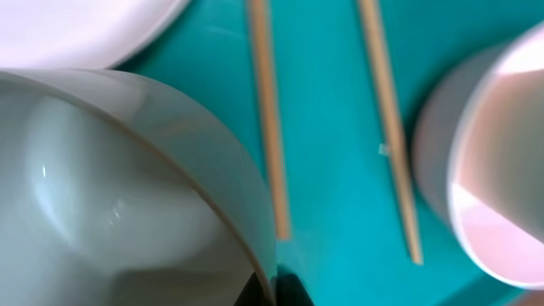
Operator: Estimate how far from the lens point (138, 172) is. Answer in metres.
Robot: About 0.133 m.
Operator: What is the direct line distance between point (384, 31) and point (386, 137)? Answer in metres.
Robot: About 0.050 m.
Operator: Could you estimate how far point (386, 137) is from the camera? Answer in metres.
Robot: About 0.175 m.
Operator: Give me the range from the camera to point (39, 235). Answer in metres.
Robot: About 0.126 m.
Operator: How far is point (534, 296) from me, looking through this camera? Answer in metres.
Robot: About 0.219 m.
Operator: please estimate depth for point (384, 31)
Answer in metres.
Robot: About 0.164 m.
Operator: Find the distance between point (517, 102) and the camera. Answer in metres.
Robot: About 0.124 m.
